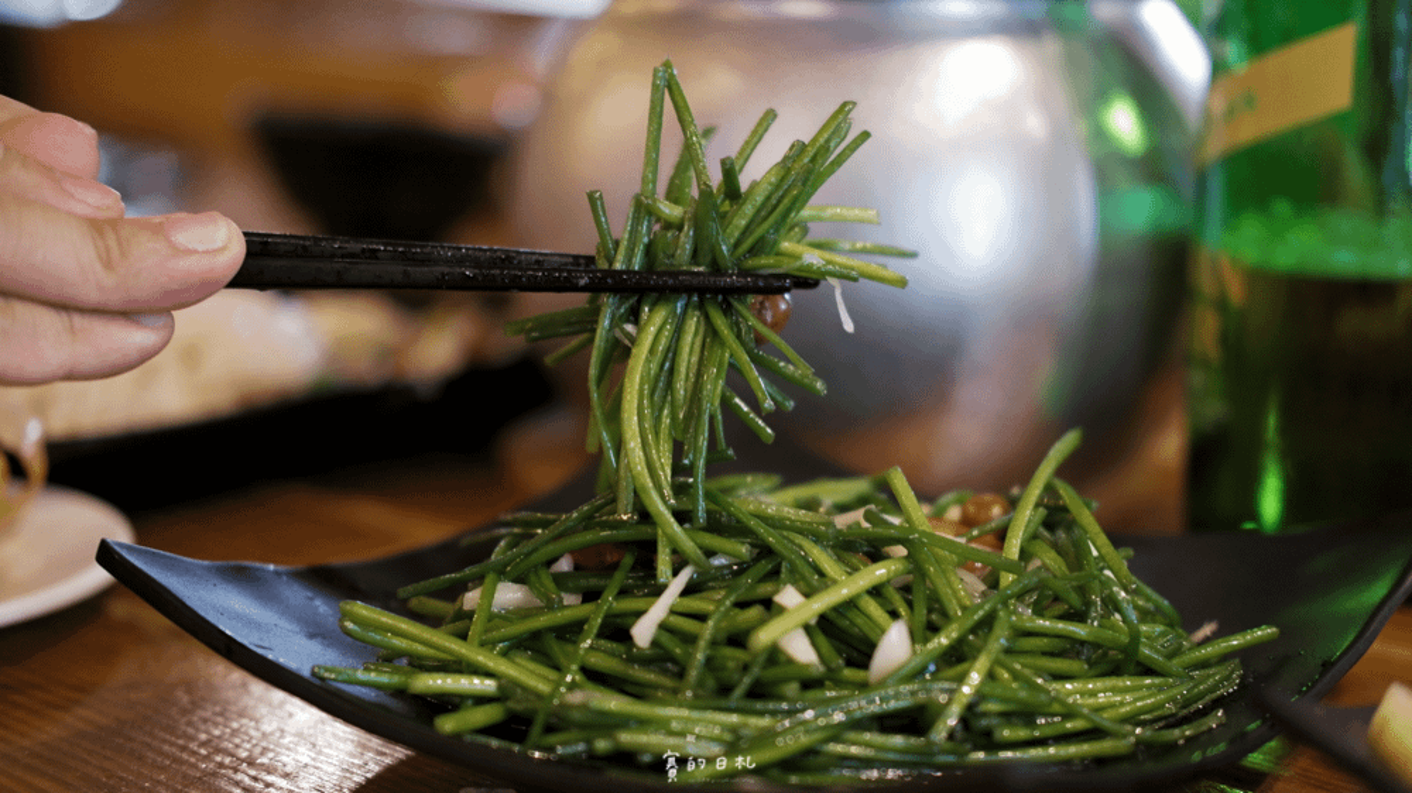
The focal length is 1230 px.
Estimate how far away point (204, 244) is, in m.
0.209
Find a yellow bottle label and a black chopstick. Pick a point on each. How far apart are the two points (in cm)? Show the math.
Yellow bottle label: at (1281, 92), depth ~ 33.5 cm
Black chopstick: at (469, 270), depth ~ 23.4 cm
Offset in the image plane ~ 20.9 cm
Depth offset = 33.5 - 23.4 = 10.1 cm
Distance = sqrt(offset in the image plane**2 + depth offset**2) = sqrt(20.9**2 + 10.1**2) = 23.2 cm
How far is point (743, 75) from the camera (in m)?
0.355
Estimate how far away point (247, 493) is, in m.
0.446
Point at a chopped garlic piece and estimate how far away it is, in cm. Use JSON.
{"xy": [660, 610], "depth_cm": 23.2}
